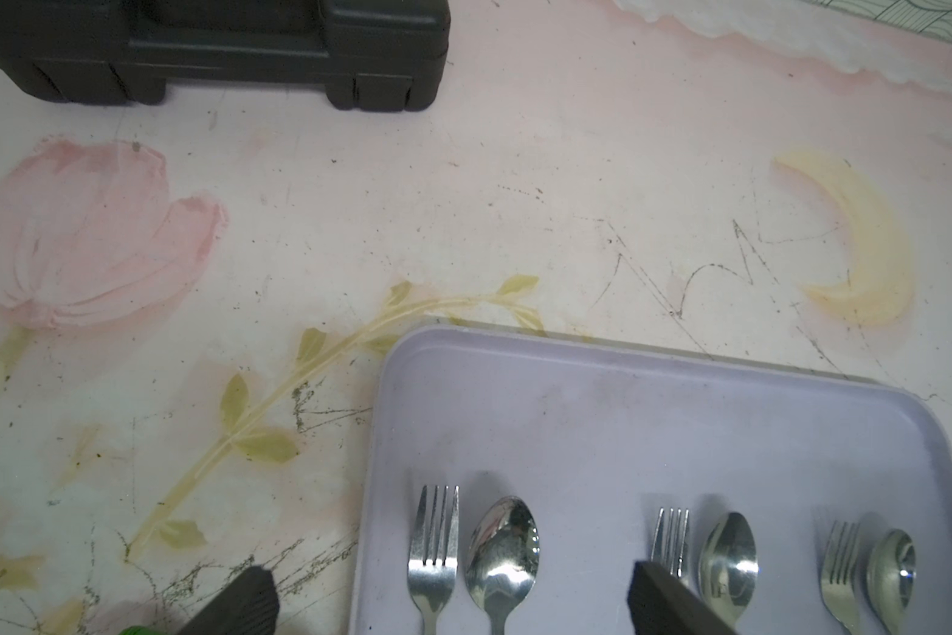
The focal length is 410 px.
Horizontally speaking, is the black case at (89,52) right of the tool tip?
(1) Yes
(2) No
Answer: (2) No
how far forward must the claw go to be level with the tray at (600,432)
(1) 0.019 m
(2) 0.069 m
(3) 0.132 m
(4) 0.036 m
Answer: (3) 0.132 m
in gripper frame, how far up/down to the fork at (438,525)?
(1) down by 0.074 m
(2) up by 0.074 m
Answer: (1) down by 0.074 m
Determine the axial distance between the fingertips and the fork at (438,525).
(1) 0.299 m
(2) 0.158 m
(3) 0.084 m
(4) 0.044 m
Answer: (3) 0.084 m
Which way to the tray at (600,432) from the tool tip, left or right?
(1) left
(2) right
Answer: (2) right
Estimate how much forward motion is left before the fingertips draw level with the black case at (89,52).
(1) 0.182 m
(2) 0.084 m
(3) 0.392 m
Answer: (1) 0.182 m
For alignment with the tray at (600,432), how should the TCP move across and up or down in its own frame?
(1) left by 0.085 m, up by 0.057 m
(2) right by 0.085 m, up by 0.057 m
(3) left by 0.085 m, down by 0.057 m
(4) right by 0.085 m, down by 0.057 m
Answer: (4) right by 0.085 m, down by 0.057 m
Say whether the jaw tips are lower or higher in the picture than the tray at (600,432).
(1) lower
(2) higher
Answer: (1) lower
